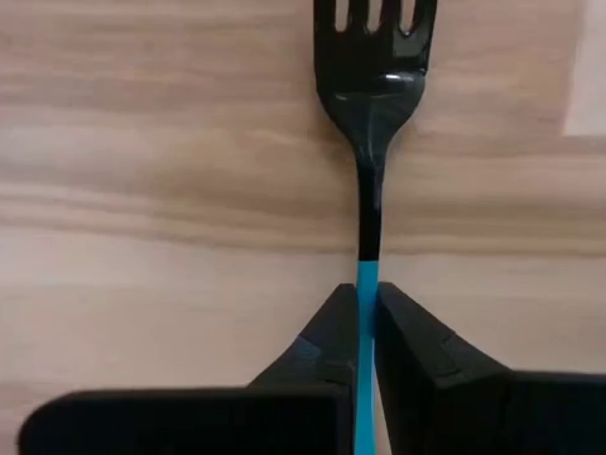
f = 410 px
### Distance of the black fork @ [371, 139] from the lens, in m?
About 0.097 m.

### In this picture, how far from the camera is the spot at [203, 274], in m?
Roughly 0.119 m from the viewpoint.

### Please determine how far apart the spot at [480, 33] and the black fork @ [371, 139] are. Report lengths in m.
Estimated: 0.037 m.

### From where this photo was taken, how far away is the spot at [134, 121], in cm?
10.8 cm, roughly.

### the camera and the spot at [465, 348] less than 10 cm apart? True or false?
True.

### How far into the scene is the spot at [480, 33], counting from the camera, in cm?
9.6 cm from the camera.

